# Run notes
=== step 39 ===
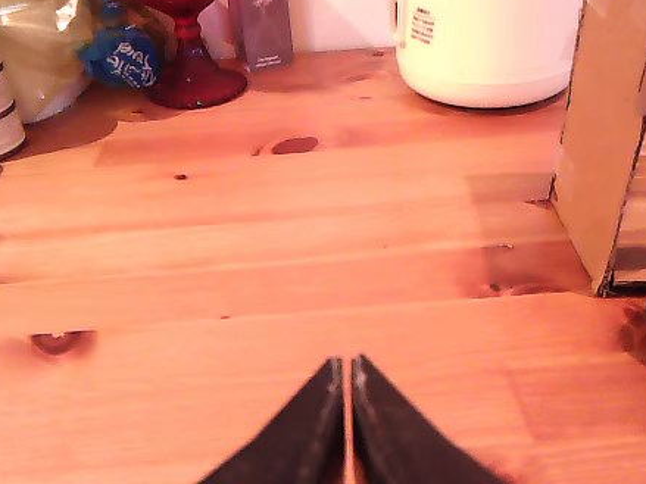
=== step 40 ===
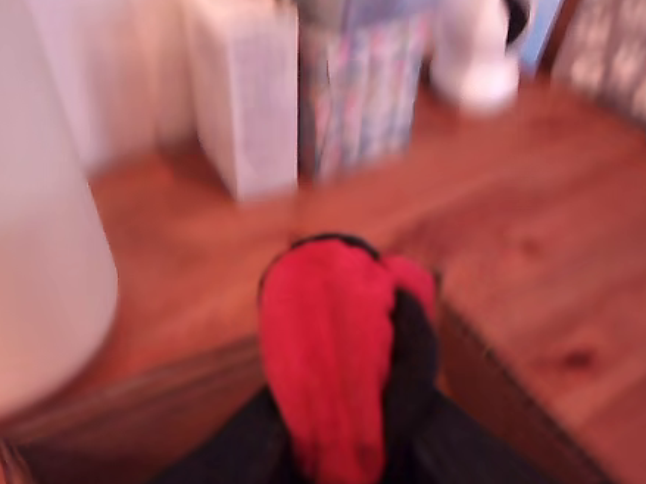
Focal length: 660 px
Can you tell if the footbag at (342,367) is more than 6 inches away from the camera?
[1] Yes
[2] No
[2] No

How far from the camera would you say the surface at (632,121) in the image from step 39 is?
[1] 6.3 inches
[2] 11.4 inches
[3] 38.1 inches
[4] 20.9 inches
[2] 11.4 inches

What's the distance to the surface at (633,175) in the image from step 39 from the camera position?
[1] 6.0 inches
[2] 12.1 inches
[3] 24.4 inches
[2] 12.1 inches

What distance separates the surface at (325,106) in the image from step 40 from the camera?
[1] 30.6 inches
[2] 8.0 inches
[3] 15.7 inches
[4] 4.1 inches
[3] 15.7 inches

